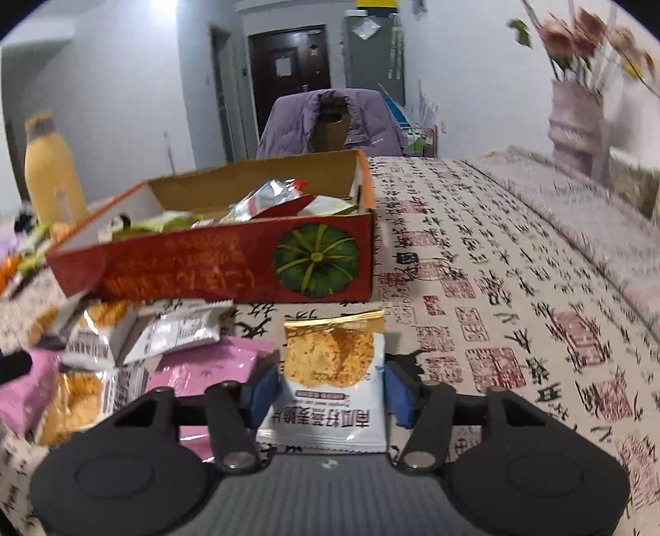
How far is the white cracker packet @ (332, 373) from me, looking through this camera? 0.135m
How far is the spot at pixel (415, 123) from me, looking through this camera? 2.172m
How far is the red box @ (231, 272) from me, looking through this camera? 0.213m
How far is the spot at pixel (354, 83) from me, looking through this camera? 2.418m
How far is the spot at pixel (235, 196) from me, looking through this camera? 0.403m
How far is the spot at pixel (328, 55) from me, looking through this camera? 3.458m
